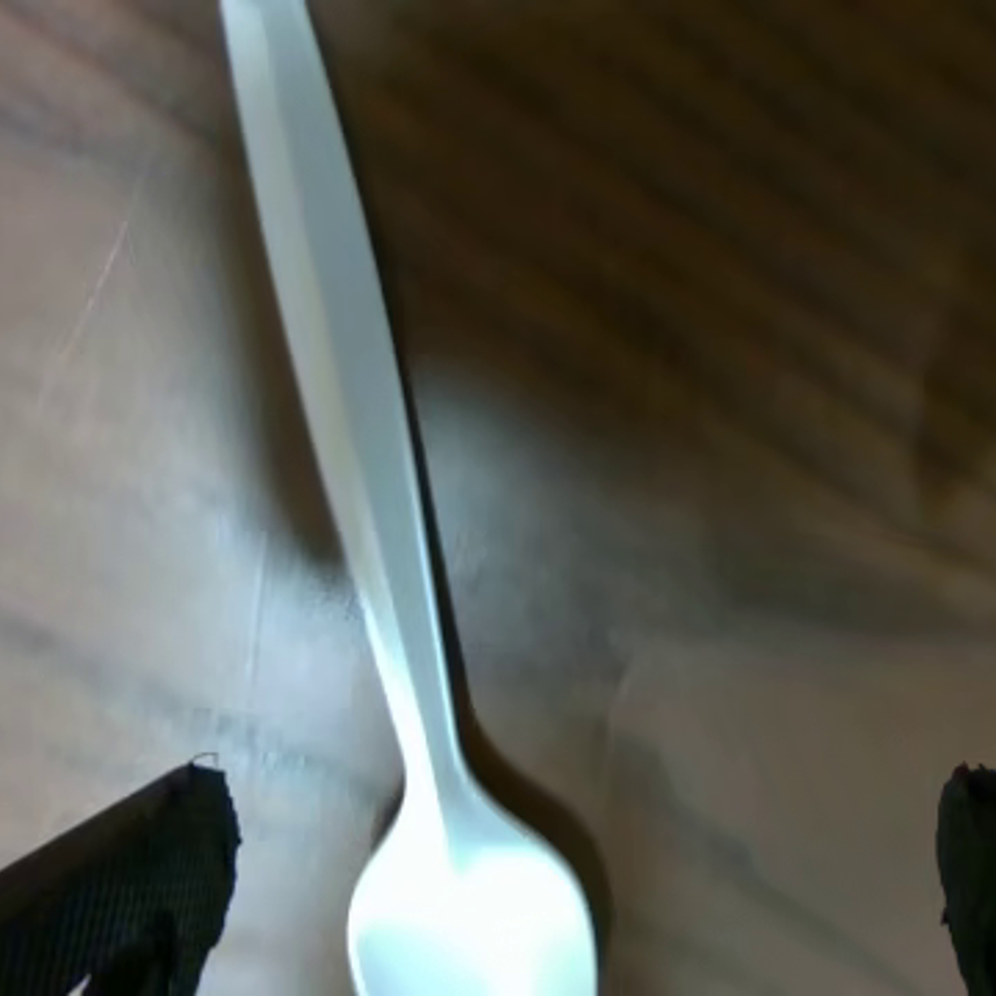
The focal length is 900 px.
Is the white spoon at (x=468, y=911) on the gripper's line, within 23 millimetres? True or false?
false
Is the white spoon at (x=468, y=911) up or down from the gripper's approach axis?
down
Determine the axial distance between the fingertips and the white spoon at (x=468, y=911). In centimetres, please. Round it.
~3 centimetres
